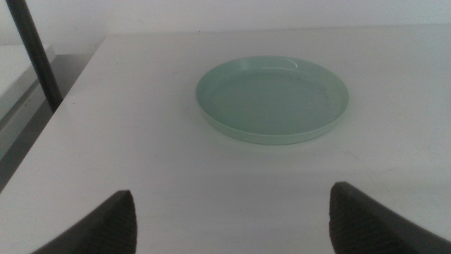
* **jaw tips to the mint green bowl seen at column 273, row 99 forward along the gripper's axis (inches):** 11.8
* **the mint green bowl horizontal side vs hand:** right
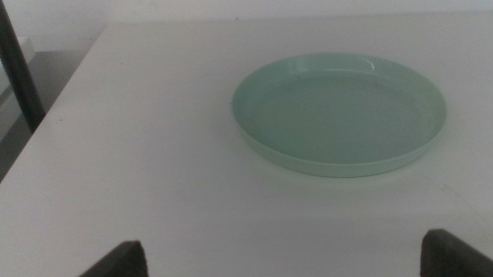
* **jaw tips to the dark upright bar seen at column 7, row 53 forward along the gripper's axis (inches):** 11.3
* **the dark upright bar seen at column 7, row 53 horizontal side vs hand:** left
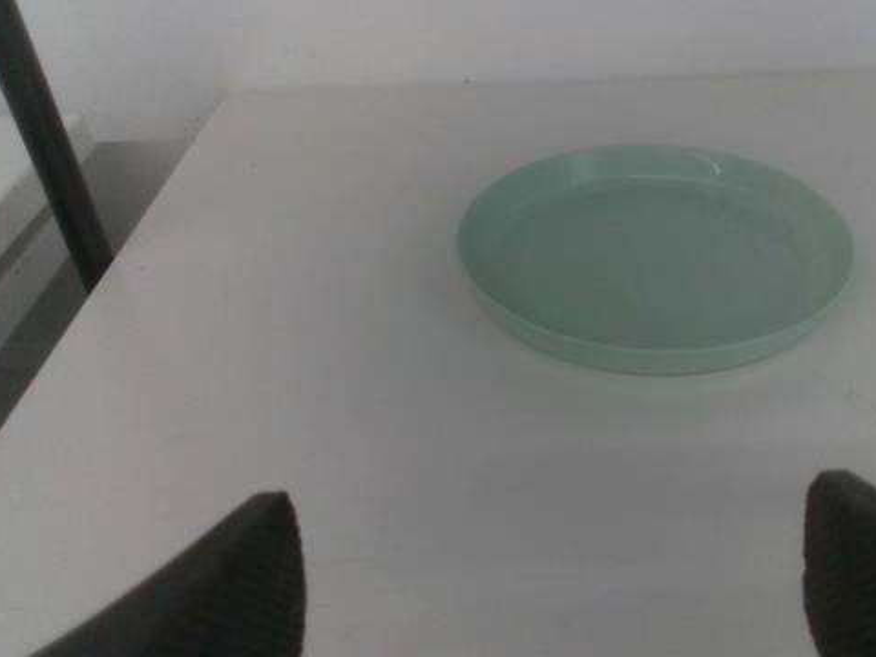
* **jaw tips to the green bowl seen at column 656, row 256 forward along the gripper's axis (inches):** 11.8
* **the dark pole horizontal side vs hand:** left
